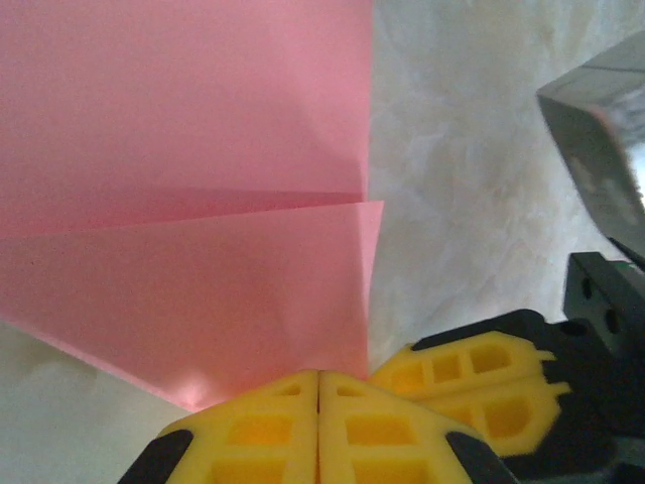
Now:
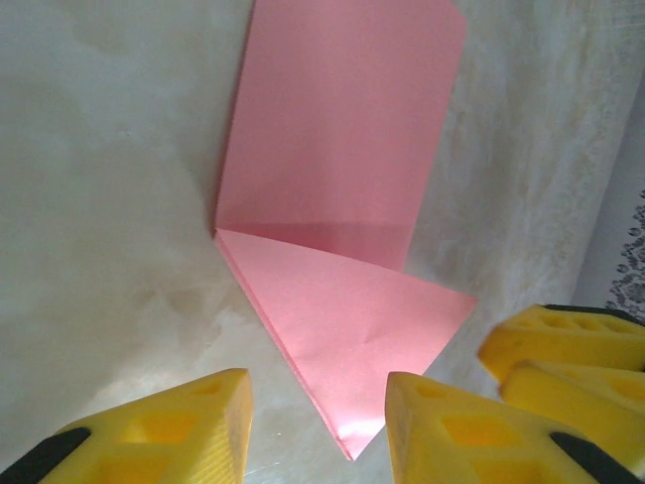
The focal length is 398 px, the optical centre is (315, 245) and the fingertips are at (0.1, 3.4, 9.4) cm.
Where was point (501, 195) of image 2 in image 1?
[506, 47]
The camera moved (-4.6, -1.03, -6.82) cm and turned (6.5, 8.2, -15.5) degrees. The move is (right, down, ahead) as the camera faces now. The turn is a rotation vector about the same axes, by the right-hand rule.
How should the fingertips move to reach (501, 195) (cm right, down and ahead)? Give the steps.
In image 1: (506, 47)
Lens distortion: small
Corrected for the turn = (506, 47) rotated by (-6.5, -8.2, 15.5) degrees = (469, 154)
Parallax in y = 154 − 195 = -41 px
Pixels from centre = 154 − 245 = -91 px
Depth = (focal length × move down − pixels from centre × move ahead) ÷ parallax = (398 × (-1.03) − (-91) × (-6.82)) ÷ (-41) = (-409.94 − 620.62) ÷ (-41) = -1030.56 ÷ (-41) = 25.1 cm
Right of the camera = (x − centre x) × depth ÷ focal length = (501 − 315) × 25.1 ÷ 398 = 11.7 cm
Down from the camera = (y − centre y) × depth ÷ focal length = (195 − 245) × 25.1 ÷ 398 = -3.2 cm
From the fingertips = (right, down, depth) − fingertips = (11.7, -3.2, 25.1) − (0.1, 3.4, 9.4) = (11.6, -6.6, 15.7) cm
Between the fingers? no
